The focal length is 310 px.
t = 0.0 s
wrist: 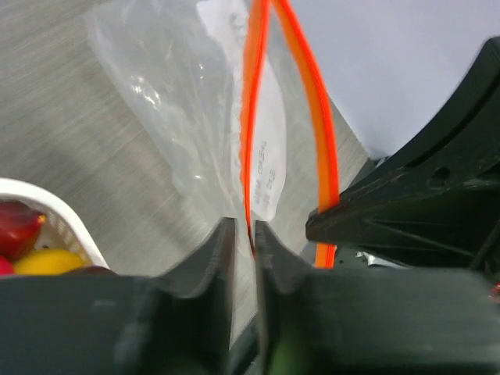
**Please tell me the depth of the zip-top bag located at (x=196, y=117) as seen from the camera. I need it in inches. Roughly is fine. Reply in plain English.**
I'd estimate 17 inches.

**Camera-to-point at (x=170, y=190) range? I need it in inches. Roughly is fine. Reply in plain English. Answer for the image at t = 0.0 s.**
Estimated at 16 inches.

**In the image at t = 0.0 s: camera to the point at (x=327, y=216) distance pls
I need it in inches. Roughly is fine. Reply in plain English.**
Close to 7 inches.

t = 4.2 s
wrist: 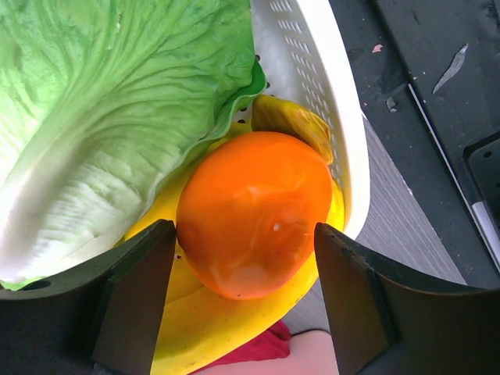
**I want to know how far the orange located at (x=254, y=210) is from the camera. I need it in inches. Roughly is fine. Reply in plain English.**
5 inches.

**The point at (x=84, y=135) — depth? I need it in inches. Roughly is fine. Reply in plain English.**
The depth is 5 inches.

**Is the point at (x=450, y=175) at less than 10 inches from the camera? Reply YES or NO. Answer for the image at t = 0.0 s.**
YES

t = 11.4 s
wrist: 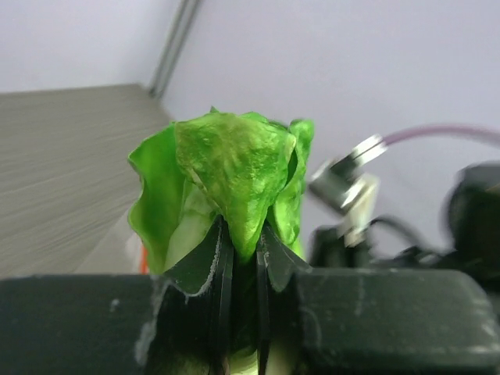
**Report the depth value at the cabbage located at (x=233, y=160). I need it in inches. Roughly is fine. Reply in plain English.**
It's 4 inches away.

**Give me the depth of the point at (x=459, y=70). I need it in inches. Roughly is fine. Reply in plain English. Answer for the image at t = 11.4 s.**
Estimated at 17 inches.

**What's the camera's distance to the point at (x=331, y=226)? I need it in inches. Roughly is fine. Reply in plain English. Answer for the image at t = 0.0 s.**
Roughly 7 inches.

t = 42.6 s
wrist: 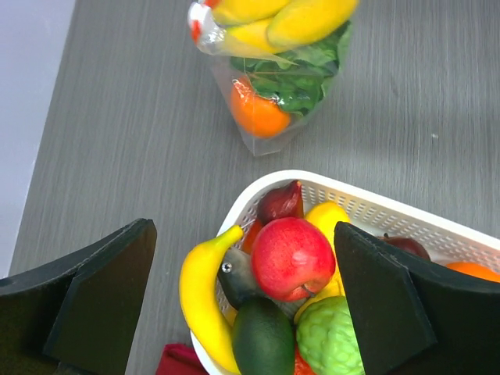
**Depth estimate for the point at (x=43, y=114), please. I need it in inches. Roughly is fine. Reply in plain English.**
Roughly 20 inches from the viewpoint.

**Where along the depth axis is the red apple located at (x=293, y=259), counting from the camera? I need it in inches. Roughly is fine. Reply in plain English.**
Estimated at 10 inches.

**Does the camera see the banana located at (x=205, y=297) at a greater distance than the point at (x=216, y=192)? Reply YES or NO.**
NO

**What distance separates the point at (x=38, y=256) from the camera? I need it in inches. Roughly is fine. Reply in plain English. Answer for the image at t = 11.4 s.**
About 15 inches from the camera.

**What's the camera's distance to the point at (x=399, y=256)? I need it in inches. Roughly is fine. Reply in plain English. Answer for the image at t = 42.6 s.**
Maybe 4 inches.

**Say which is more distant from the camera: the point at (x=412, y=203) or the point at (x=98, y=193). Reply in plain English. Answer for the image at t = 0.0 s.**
The point at (x=98, y=193), it's more distant.

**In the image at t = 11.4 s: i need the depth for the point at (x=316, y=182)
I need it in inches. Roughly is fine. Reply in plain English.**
Maybe 10 inches.

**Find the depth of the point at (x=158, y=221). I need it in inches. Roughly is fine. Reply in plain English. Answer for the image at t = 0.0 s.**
15 inches from the camera.

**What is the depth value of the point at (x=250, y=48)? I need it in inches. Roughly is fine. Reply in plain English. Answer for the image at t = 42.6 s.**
It's about 11 inches away.

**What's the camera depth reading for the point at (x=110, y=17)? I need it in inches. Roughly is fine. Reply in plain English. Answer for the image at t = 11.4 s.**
It's roughly 22 inches from the lens.

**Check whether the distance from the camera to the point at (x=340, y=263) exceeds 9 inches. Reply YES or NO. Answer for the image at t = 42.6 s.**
NO

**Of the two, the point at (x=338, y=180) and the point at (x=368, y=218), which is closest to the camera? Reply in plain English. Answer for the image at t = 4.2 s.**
Looks like the point at (x=338, y=180).

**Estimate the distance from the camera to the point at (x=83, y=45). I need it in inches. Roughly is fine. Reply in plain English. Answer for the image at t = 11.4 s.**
It's about 22 inches away.

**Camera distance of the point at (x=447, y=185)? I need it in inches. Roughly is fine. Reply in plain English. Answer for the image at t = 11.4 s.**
Somewhere near 19 inches.

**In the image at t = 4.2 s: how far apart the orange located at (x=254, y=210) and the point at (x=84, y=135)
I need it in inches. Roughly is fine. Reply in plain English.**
roughly 3 inches

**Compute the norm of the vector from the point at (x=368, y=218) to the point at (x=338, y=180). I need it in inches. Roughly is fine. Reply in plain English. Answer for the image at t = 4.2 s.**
About 6 inches.

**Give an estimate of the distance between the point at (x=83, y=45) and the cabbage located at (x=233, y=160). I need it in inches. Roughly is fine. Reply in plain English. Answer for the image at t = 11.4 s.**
Best guess: 24 inches.

